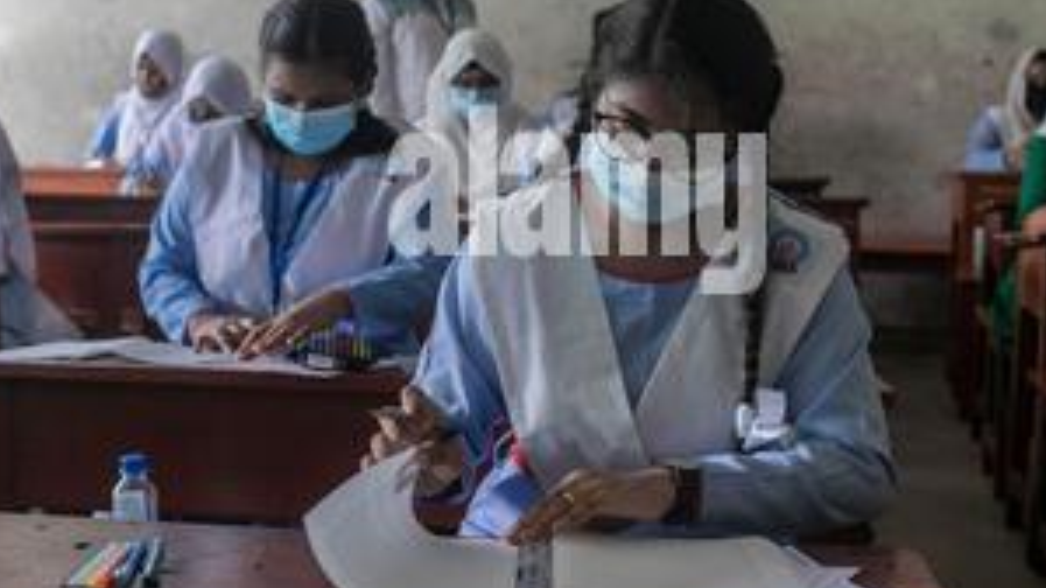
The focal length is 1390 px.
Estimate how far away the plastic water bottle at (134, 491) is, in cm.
170.0
